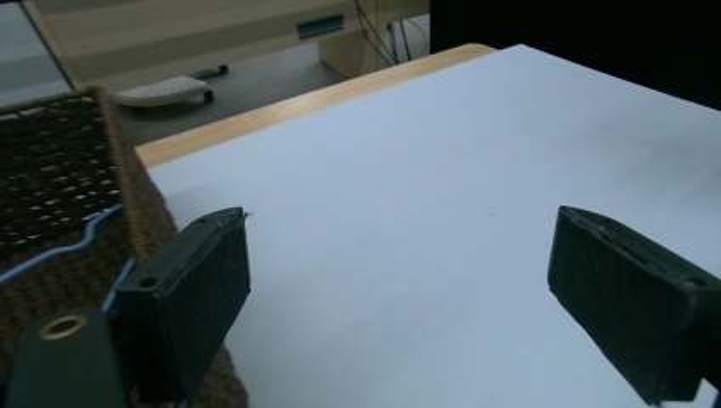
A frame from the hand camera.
From the lens, the spot at (271, 378) is about 23.4cm away.
Measured point to point, the table seen at (408, 194) and the spot at (187, 291) are 30.5cm apart.
How much farther the spot at (573, 390) is than the basket seen at (128, 204) from the camera: 4.7cm.
Measured from the camera, the table seen at (408, 194) is 36.1cm away.
Measured from the camera, the closer of the spot at (567, 356) and the spot at (519, 67) is the spot at (567, 356).
The spot at (187, 291) lies at roughly 6.7cm from the camera.
